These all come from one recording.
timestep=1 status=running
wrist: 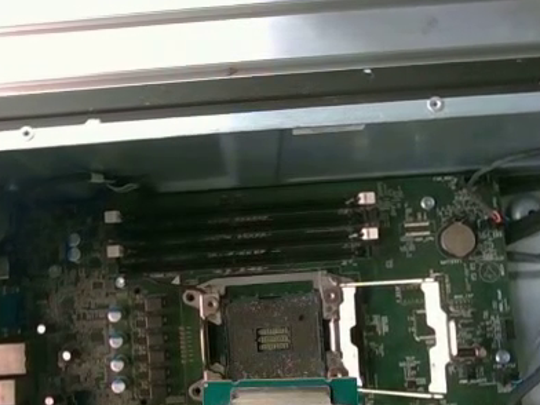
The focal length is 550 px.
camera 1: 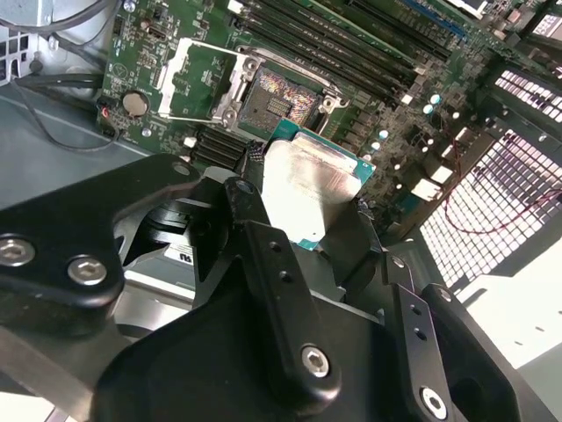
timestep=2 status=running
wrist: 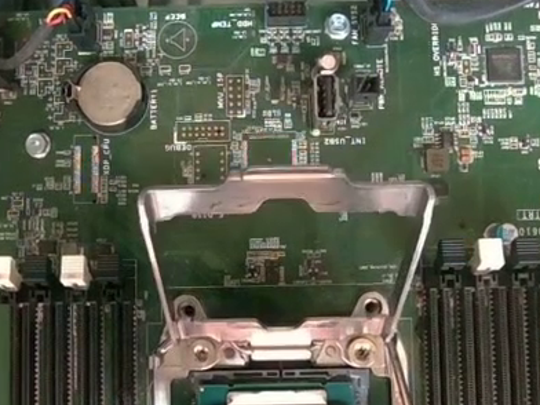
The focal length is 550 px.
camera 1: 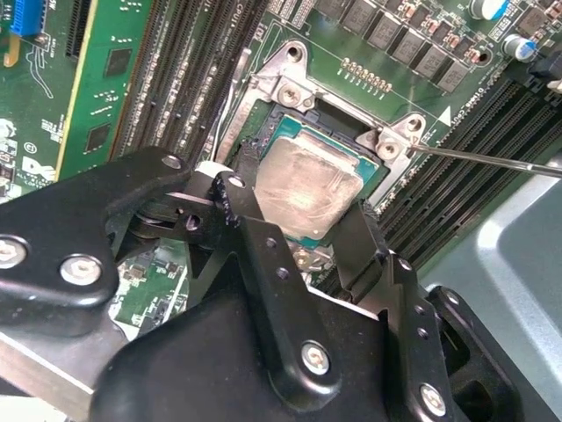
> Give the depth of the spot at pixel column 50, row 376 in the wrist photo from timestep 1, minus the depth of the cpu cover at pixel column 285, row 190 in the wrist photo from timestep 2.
0.143 m
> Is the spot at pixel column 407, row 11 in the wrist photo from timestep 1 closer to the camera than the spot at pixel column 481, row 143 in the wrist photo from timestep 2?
No
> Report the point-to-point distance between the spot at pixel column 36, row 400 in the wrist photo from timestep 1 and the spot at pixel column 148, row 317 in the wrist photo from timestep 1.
Around 0.081 m
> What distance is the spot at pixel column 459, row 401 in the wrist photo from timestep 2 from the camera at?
Around 0.159 m
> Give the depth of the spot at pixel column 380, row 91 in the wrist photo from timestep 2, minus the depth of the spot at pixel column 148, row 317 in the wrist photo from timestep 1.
-0.144 m
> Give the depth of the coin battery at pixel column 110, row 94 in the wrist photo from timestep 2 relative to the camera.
Around 0.166 m
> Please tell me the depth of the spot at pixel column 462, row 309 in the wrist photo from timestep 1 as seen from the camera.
Around 0.324 m
